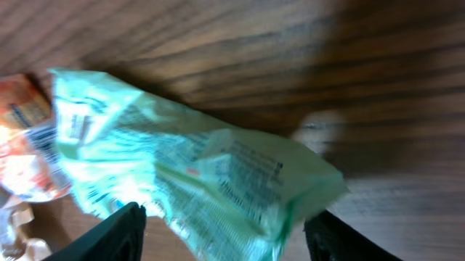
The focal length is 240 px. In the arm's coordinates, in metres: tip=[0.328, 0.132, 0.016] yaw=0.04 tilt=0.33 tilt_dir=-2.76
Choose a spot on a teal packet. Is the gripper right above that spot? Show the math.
Teal packet: at (120, 136)
Where the gripper would land: (244, 180)
Offset right in the picture ≈ -0.050 m
Offset up in the picture ≈ 0.025 m
Picture right, in the arm's axes = (cos(yaw), sin(yaw)) = (cos(0.04), sin(0.04)) = (0.999, 0.040)
Picture up, in the arm's axes = (-sin(yaw), cos(yaw)) = (-0.040, 0.999)
Move = offset right × picture right + offset up × picture up = -0.050 × (0.999, 0.040) + 0.025 × (-0.040, 0.999) = (-0.051, 0.023) m
Goal = tip + move = (0.328, 0.132) + (-0.051, 0.023) = (0.277, 0.155) m
Distance to move = √((-0.051)² + 0.023²) = 0.056 m
Lined up (within 0.02 m)? 0.056 ≥ 0.02, so no
